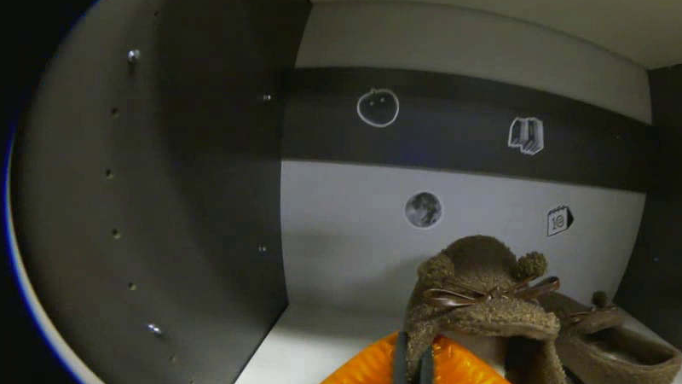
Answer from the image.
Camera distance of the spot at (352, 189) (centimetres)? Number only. 30.3
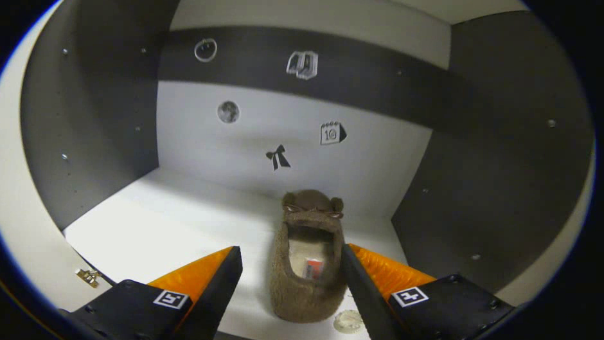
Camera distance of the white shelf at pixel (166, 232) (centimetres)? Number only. 23.0
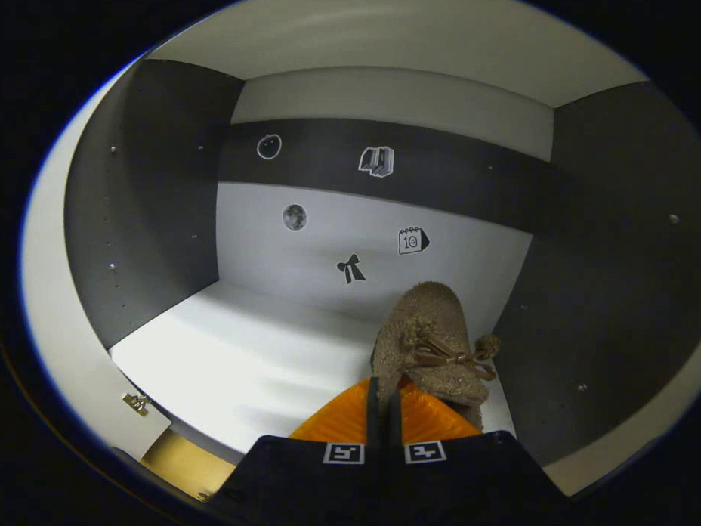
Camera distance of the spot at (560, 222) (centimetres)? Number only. 19.3
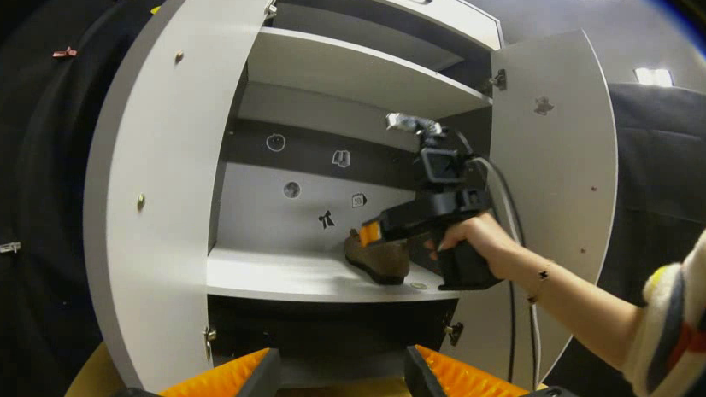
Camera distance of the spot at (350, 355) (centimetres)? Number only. 46.5
